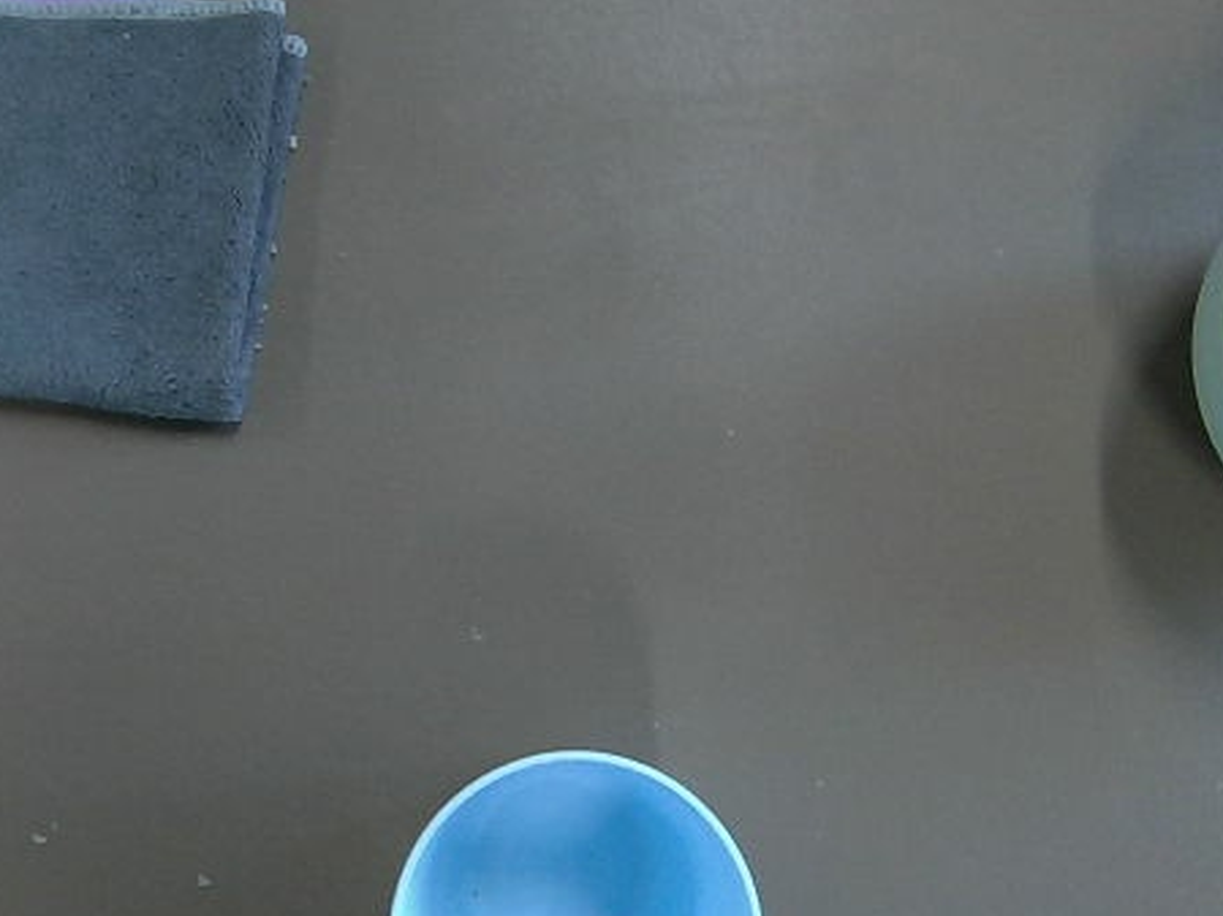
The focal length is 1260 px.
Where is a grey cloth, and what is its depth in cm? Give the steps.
Pixel: (52, 210)
Edge pixels: (41, 400), (65, 7)
Span in pixels = sqrt((65 - 41)^2 + (400 - 7)^2) = 394 px
Actual span: about 11.6 cm
Distance from the camera = focal length * actual span / span in pixels = 1260 * 11.6 / 394 = 37.1 cm
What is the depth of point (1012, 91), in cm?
37.4
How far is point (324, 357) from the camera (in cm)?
36.2
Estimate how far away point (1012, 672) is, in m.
0.35
